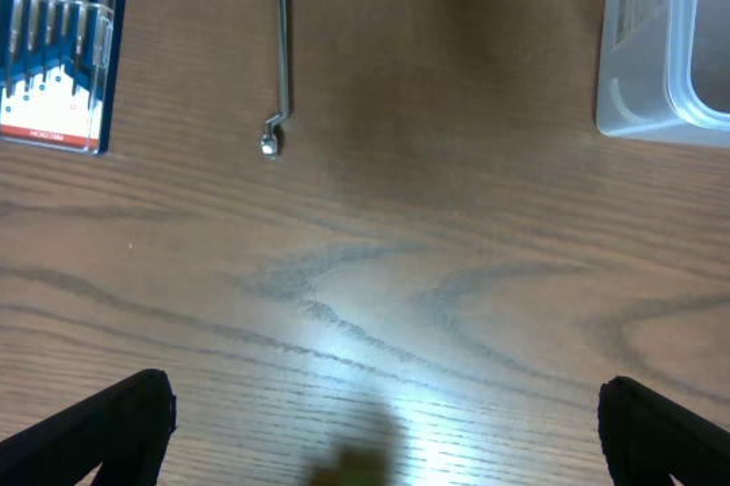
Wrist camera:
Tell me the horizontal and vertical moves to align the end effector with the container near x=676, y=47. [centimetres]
Right by 11.2 centimetres; up by 6.6 centimetres

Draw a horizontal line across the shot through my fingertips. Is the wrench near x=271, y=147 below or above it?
Above

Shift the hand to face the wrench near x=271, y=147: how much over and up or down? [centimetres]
Left by 7.0 centimetres; up by 0.8 centimetres

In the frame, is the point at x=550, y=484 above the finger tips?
No

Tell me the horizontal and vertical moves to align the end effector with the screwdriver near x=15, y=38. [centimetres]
Left by 22.4 centimetres; up by 6.8 centimetres

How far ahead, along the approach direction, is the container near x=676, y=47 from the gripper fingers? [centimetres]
About 11.3 centimetres

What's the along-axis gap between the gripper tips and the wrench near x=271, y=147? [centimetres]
About 19.0 centimetres

